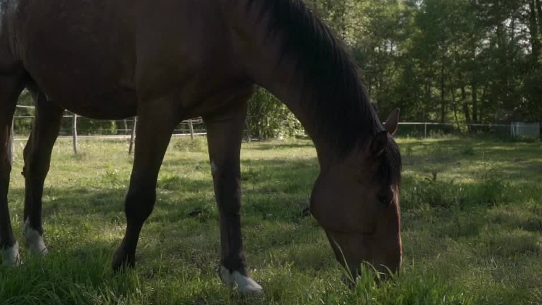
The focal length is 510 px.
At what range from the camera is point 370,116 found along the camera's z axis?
2774 mm

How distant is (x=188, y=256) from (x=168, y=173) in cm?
578

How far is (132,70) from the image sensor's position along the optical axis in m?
3.15

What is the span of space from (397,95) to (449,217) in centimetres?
3968

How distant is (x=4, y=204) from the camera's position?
385 centimetres

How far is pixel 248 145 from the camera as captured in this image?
21947 mm

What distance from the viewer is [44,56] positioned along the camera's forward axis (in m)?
3.48

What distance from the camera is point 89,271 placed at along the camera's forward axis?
2859 mm

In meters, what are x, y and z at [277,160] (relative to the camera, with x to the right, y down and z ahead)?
(0.17, 0.21, 13.46)

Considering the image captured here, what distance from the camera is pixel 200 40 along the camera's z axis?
2.93 metres

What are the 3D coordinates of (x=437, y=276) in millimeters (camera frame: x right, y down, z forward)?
(938, 700, 2974)

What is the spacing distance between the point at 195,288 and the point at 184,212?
291 cm

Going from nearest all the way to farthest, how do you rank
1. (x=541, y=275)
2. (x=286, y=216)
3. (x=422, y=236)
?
(x=541, y=275) < (x=422, y=236) < (x=286, y=216)

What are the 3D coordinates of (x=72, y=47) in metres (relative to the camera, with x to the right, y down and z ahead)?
(-1.32, -0.70, 3.34)

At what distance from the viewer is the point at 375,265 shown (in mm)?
2658

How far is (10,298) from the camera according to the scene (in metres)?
2.46

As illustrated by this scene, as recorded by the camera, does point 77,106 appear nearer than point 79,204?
Yes

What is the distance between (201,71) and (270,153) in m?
14.4

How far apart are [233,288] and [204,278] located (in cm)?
36

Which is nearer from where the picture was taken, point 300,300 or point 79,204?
point 300,300

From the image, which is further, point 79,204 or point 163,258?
point 79,204

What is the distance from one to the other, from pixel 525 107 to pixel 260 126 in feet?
48.0

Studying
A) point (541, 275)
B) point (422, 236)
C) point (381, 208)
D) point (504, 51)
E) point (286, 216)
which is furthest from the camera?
point (504, 51)
